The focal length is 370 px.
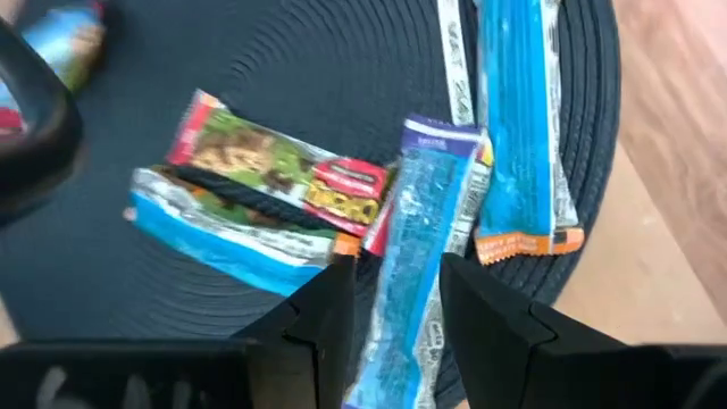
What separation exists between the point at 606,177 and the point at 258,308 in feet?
0.561

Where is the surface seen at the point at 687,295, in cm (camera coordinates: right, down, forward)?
(12.7, 3.4, 14.3)

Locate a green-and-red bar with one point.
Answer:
[284, 170]

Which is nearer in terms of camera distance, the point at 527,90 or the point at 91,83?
the point at 527,90

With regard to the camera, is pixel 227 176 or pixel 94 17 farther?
pixel 94 17

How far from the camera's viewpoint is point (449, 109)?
0.174 m

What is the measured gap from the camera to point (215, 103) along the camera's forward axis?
19.4 cm

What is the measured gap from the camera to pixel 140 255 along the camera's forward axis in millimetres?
205

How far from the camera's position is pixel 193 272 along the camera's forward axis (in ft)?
0.643

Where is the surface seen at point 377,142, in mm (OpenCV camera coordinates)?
(6, -32, 181)

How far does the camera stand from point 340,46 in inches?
7.60

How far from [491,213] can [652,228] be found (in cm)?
6.7

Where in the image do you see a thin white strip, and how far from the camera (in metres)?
(453,64), 0.176 metres

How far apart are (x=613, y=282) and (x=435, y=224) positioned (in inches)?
3.06

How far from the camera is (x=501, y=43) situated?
0.155m

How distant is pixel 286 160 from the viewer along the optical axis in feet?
0.560

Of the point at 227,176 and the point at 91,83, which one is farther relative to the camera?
the point at 91,83

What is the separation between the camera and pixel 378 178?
0.163 metres

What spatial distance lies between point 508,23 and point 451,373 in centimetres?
15.2
